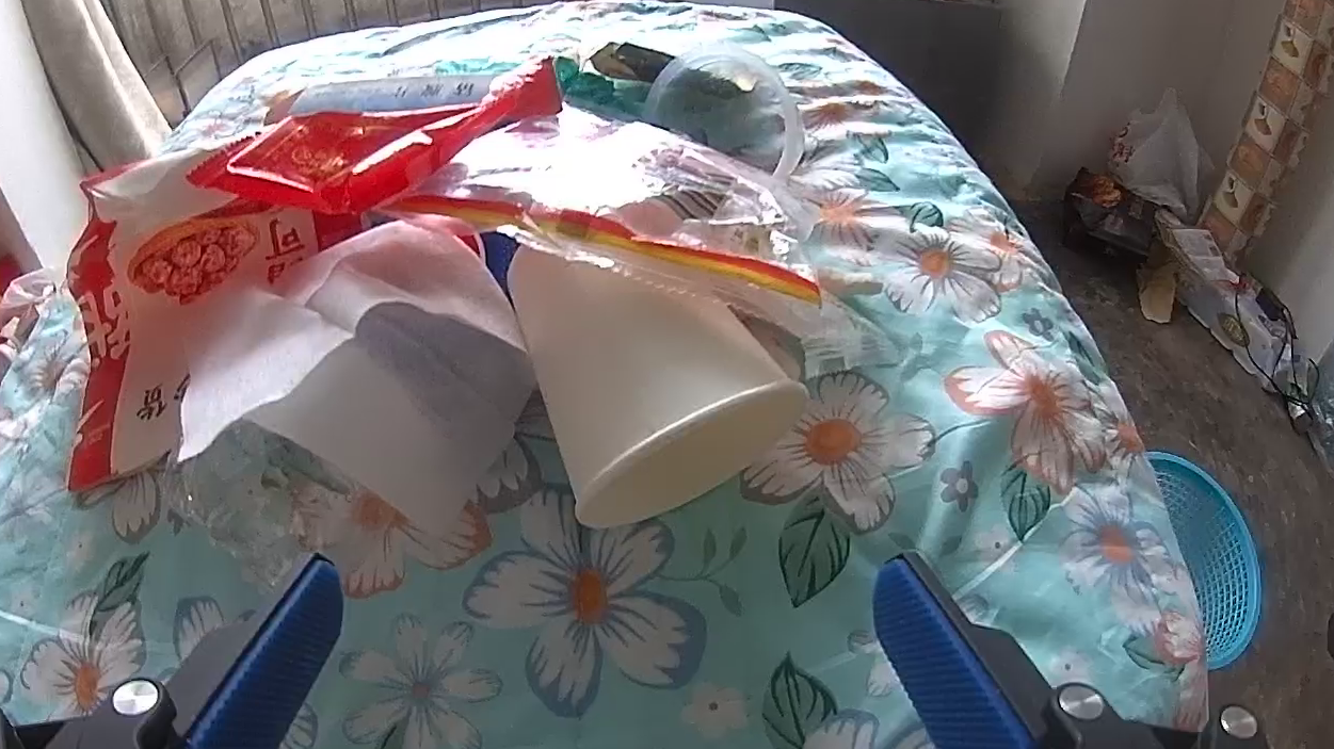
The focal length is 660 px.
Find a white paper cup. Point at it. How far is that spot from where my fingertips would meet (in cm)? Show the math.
Where the fingertips would meet: at (600, 552), depth ≈ 13.1 cm
White paper cup: at (655, 371), depth ≈ 16.9 cm
Ahead = object depth - fingertip depth = 16.9 - 13.1 = 3.8 cm
Right of the fingertips ≈ 1.4 cm
Down from the fingertips ≈ -3.8 cm
Straight-line distance = sqrt(ahead^2 + right^2 + down^2) = sqrt(3.8^2 + 1.4^2 + (-3.8)^2) = 5.6 cm
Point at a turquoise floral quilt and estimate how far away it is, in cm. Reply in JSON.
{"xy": [591, 627], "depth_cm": 18.8}
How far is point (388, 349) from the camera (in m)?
0.176
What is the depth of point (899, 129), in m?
0.362
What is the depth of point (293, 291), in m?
0.208
